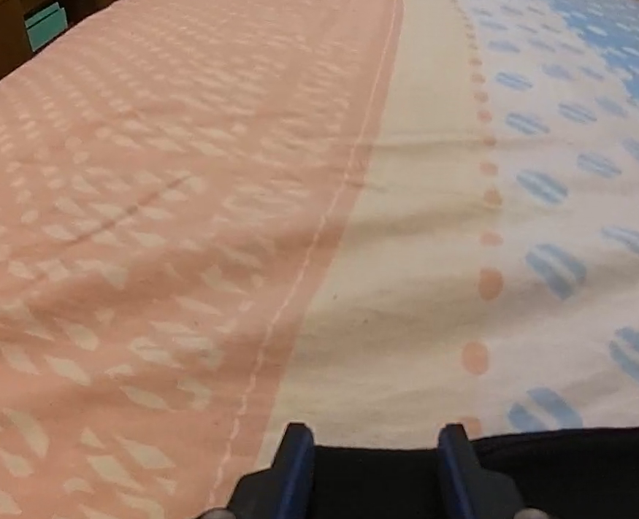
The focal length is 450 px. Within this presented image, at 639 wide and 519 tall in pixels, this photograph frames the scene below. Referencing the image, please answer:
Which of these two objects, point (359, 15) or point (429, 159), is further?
point (359, 15)

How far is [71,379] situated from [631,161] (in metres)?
0.330

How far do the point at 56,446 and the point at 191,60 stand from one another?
0.930ft

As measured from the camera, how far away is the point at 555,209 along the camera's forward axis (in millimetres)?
202

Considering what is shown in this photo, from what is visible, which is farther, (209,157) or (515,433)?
(209,157)

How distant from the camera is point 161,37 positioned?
0.356 meters

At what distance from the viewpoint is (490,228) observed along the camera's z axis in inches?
7.50

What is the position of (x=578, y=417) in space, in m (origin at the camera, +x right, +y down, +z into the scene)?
(0.091, 0.054, 0.131)

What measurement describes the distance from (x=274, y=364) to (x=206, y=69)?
0.240 meters

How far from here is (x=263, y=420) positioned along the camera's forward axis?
0.432 ft

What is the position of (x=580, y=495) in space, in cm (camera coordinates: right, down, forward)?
(7.7, 6.9, 10.2)

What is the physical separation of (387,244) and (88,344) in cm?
12.2

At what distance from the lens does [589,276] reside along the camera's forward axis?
17.3 centimetres

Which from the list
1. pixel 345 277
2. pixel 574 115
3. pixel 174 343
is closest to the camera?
pixel 174 343

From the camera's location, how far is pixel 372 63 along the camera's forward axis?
1.006ft

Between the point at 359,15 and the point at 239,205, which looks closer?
the point at 239,205

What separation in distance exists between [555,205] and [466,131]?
0.071 m

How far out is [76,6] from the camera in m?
1.509

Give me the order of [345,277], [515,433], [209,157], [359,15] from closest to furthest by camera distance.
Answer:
[515,433]
[345,277]
[209,157]
[359,15]

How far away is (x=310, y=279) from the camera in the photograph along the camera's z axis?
16.8 cm

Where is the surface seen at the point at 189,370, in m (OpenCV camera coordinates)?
(-0.044, 0.035, 0.141)

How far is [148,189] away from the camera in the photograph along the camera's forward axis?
0.201 metres

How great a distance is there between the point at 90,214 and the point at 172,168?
0.154 feet
